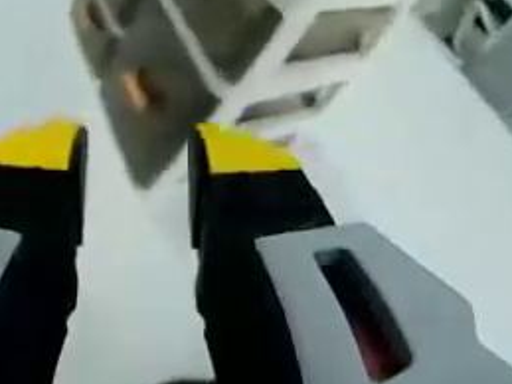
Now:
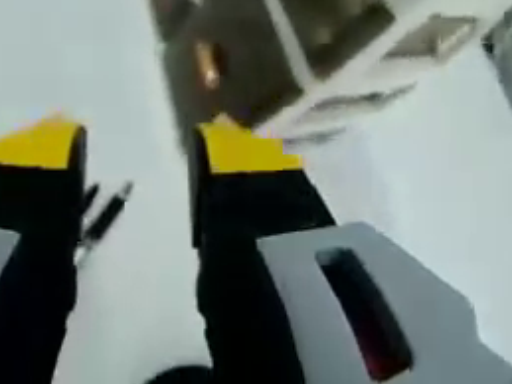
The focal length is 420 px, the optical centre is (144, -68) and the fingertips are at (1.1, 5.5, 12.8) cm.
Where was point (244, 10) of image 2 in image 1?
[158, 35]
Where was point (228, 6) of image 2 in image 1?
[145, 34]
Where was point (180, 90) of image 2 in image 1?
[117, 116]
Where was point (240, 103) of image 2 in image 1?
[171, 117]
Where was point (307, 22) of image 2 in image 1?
[211, 37]
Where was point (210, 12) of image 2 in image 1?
[132, 43]
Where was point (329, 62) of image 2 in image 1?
[236, 70]
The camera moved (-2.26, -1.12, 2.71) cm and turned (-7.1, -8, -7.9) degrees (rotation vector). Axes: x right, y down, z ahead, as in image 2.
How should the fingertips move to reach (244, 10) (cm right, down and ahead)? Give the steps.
Same point in image 1: (158, 35)
Lens distortion: too large to triangulate
Depth by eye ≈ 26.7 cm
Right of the camera ≈ 6.5 cm
Down from the camera ≈ 5.2 cm
Offset = (right, down, depth) - fingertips = (6.5, 5.2, 26.7) - (1.1, 5.5, 12.8) = (5.4, -0.3, 13.9) cm
If I closed now, would that point be between the fingertips? no
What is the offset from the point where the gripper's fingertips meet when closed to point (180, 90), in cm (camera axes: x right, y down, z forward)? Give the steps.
Same point in image 1: (117, 116)
Lens distortion: too large to triangulate
Depth by eye ≈ 31.6 cm
Right of the camera ≈ 2.9 cm
Down from the camera ≈ 12.5 cm
Offset = (right, down, depth) - fingertips = (2.9, 12.5, 31.6) - (1.1, 5.5, 12.8) = (1.8, 7.0, 18.8) cm
If I closed now, would that point be between the fingertips? no
